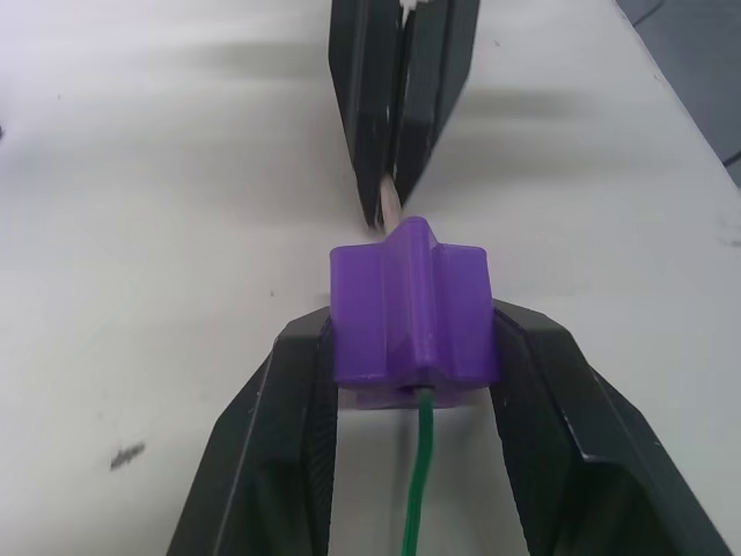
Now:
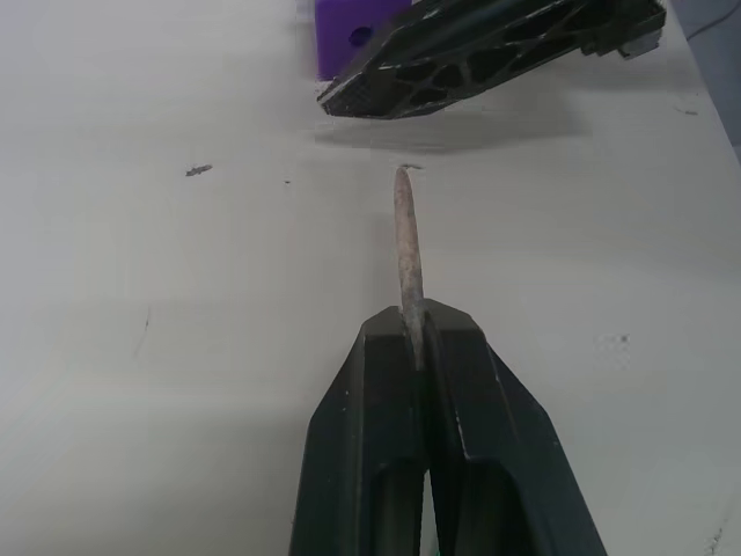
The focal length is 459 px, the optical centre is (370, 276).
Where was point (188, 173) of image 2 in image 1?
[112, 463]
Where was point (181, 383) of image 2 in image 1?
out of view
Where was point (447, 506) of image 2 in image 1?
on the gripper
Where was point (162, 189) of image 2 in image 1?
[81, 490]
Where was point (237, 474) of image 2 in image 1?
out of view
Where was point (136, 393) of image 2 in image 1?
out of view
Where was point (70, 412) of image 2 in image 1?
out of view
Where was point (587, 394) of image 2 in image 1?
out of view
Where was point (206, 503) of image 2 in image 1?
out of view
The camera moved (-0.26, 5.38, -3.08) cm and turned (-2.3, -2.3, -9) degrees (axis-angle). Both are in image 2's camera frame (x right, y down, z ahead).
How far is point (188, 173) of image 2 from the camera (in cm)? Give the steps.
Match in image 1: (112, 463)
Lens distortion: small
Corrected for the turn = (112, 463) rotated by (2.3, 2.3, 9) degrees = (115, 399)
Shift in y = 399 − 173 = 226 px
Pixels from centre = 399 − 276 = 123 px
Depth = (focal length × move down − pixels from centre × move ahead) / shift = (459 × 5.38 − 123 × (-3.08)) / 226 = (2469.42 − (-378.84)) / 226 = 2848.26 / 226 = 12.6 cm
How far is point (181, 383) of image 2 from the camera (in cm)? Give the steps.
Match in image 1: out of view, so can't triangulate
Estimated depth ≈ 9.9 cm
